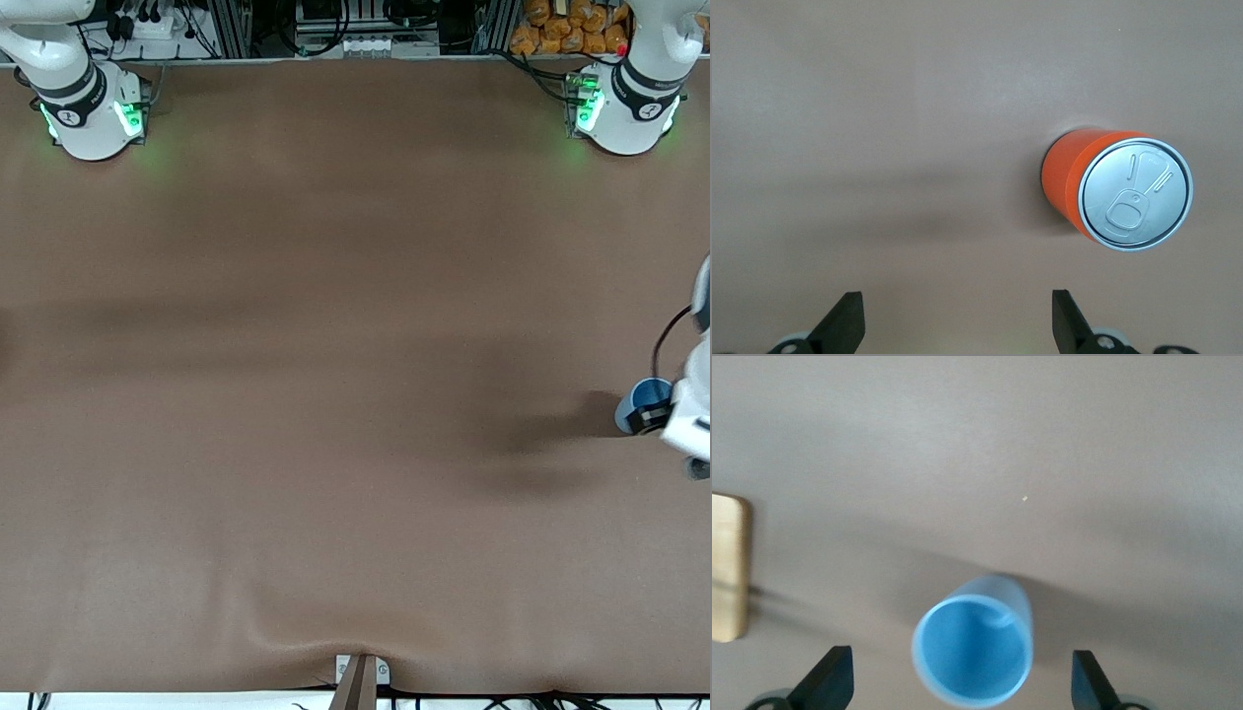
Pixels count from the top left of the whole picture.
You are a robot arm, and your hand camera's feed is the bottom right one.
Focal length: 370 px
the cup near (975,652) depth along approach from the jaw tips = 0.141m
